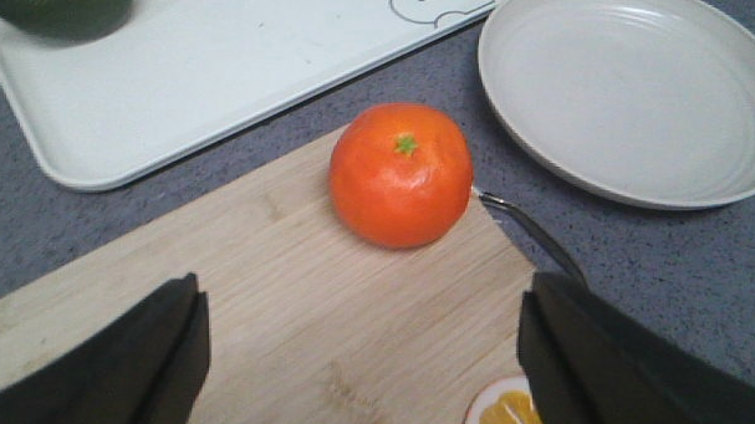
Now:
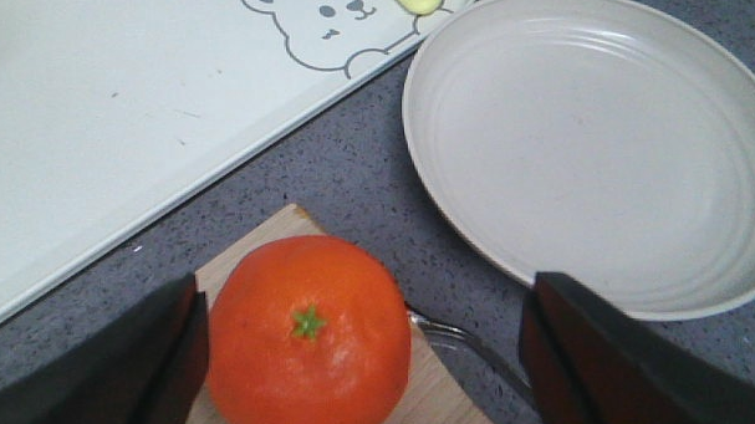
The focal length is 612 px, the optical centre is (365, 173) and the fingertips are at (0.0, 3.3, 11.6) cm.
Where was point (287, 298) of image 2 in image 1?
[392, 130]
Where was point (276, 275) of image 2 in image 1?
[386, 117]
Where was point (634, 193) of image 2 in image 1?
[661, 130]
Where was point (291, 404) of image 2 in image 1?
[391, 191]
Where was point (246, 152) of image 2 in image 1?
[355, 69]
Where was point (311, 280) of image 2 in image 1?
[410, 121]
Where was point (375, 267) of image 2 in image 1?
[453, 124]
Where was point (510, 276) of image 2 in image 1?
[553, 171]
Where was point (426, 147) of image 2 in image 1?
[494, 80]
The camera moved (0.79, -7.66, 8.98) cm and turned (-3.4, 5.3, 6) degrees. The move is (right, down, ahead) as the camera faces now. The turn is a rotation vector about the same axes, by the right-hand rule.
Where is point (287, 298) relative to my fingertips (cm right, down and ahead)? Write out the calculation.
In image 1: (392, 130)
Lens distortion: small
With the camera's turn undone = (392, 130) rotated by (3.4, -5.3, -6) degrees = (329, 94)
Parallax in y = 94 - 298 = -204 px
Pixels from centre = 94 - 173 = -79 px
Depth = (focal length × move down - pixels from centre × move ahead) / parallax = (612 × (-7.66) - (-79) × 8.98) / (-204) = (-4687.92 - (-709.42)) / (-204) = -3978.5 / (-204) = 19.5 cm
Right of the camera = (x - centre x) × depth / focal length = (287 - 365) × 19.5 / 612 = -2.5 cm
Down from the camera = (y - centre y) × depth / focal length = (298 - 173) × 19.5 / 612 = 4.0 cm
From the fingertips = (right, down, depth) - fingertips = (-2.5, 4.0, 19.5) - (0.0, 3.3, 11.6) = (-2.5, 0.7, 7.9) cm
Between the fingers? no
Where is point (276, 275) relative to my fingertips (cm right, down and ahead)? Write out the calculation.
In image 1: (386, 117)
Lens distortion: small
With the camera's turn undone = (386, 117) rotated by (3.4, -5.3, -6) degrees = (321, 81)
Parallax in y = 81 - 275 = -194 px
Pixels from centre = 81 - 173 = -92 px
Depth = (focal length × move down - pixels from centre × move ahead) / parallax = (612 × (-7.66) - (-92) × 8.98) / (-194) = (-4687.92 - (-826.16)) / (-194) = -3861.76 / (-194) = 19.9 cm
Right of the camera = (x - centre x) × depth / focal length = (276 - 365) × 19.9 / 612 = -2.9 cm
Down from the camera = (y - centre y) × depth / focal length = (275 - 173) × 19.9 / 612 = 3.3 cm
From the fingertips = (right, down, depth) - fingertips = (-2.9, 3.3, 19.9) - (0.0, 3.3, 11.6) = (-2.9, 0.0, 8.3) cm
Between the fingers? no
